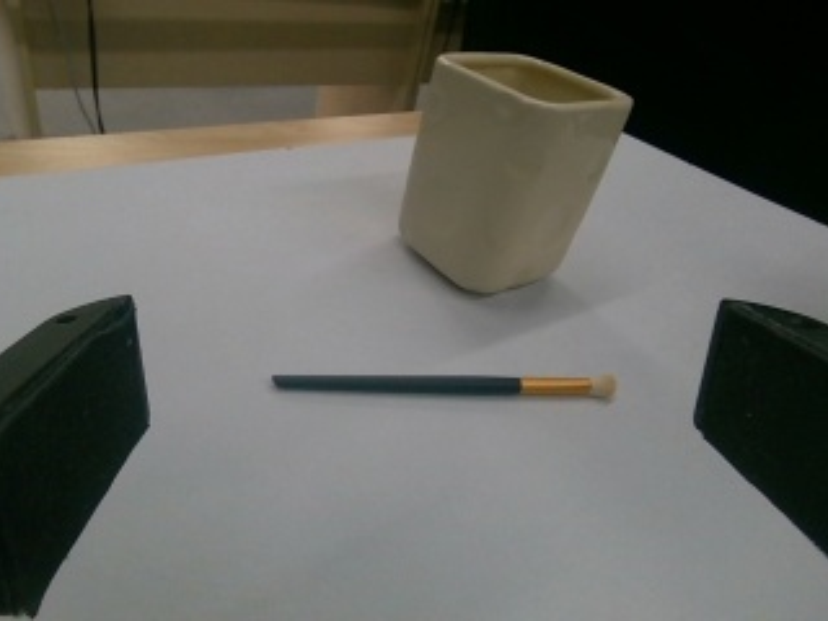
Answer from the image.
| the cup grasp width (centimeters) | 9.6 |
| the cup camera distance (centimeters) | 26.4 |
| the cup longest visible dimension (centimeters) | 13.5 |
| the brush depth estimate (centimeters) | 24.7 |
